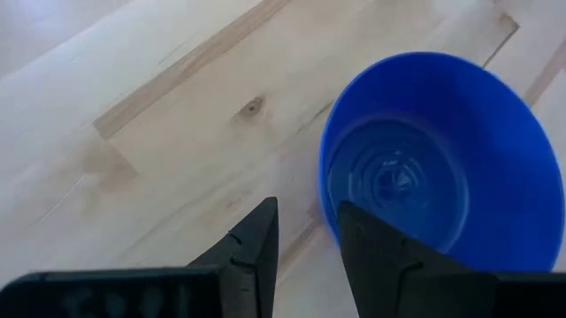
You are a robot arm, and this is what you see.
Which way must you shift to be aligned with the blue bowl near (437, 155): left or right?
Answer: Hmm, right.
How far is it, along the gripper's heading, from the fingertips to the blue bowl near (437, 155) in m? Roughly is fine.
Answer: 0.07 m forward.
